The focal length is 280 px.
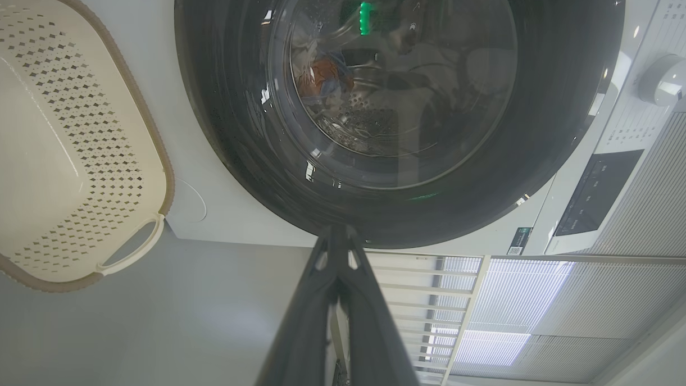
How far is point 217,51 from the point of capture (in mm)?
300

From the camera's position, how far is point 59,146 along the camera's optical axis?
373 mm

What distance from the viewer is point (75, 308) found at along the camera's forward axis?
387 mm

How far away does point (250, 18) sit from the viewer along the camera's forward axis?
285 millimetres

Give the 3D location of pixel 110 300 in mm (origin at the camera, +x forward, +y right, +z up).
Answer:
(445, -385, -179)

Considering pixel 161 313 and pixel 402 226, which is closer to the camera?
pixel 402 226

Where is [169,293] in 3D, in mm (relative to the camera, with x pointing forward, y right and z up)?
(575, -365, -211)

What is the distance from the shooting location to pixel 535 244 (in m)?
0.44

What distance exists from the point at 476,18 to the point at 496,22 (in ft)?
0.08

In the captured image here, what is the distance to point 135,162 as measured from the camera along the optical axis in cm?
39.7

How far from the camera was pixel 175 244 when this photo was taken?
0.59 m

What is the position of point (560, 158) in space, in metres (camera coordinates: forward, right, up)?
(0.300, 0.247, 0.039)

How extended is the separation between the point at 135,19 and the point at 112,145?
17.7 centimetres

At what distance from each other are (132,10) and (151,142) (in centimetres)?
16.9

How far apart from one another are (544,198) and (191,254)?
2.329ft

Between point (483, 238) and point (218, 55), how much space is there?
0.46m

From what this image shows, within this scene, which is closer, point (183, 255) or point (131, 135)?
point (131, 135)

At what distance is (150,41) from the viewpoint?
33.3 cm

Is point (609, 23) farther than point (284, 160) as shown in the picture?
No

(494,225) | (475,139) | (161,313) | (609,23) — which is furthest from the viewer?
(161,313)

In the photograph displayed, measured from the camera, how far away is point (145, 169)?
401 mm

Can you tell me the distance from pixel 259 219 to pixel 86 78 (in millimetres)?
310

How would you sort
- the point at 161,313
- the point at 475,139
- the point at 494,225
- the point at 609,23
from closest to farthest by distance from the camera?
1. the point at 609,23
2. the point at 475,139
3. the point at 494,225
4. the point at 161,313
